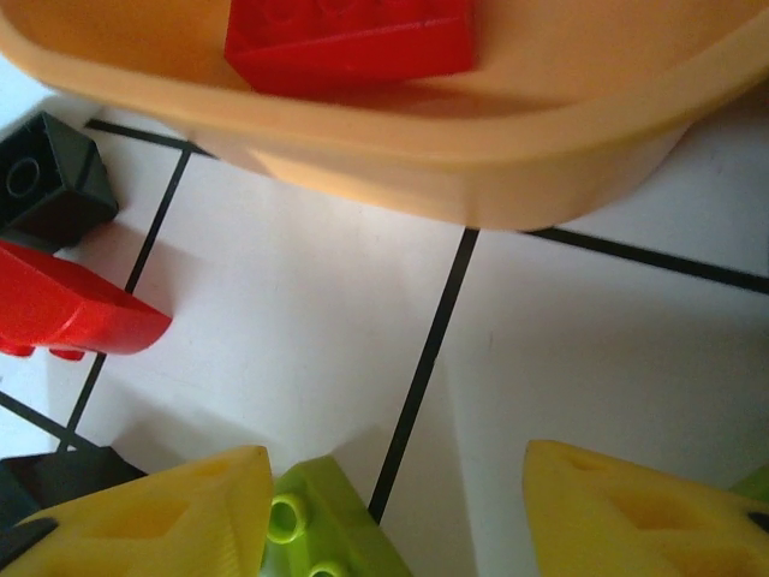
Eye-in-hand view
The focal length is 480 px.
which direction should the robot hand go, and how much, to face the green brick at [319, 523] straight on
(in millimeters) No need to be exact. left: 16 and down: 16
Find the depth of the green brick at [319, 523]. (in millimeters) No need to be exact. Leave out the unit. 100
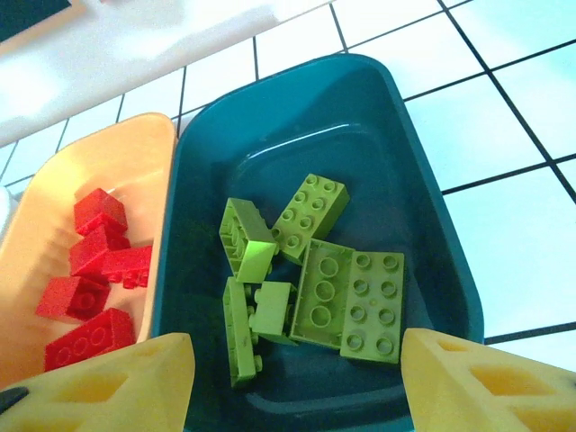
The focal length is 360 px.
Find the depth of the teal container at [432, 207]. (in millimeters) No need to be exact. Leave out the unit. 176
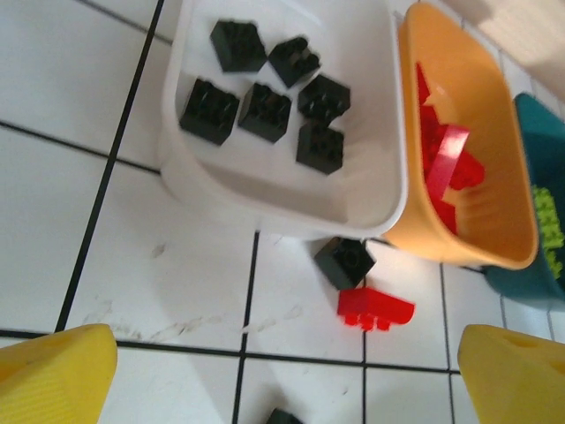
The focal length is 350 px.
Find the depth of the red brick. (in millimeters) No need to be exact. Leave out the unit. 236
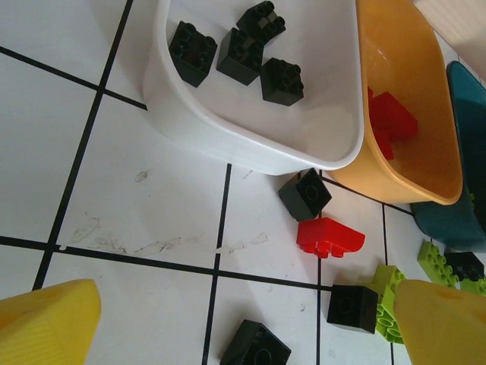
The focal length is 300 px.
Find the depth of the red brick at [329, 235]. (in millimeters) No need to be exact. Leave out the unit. 229
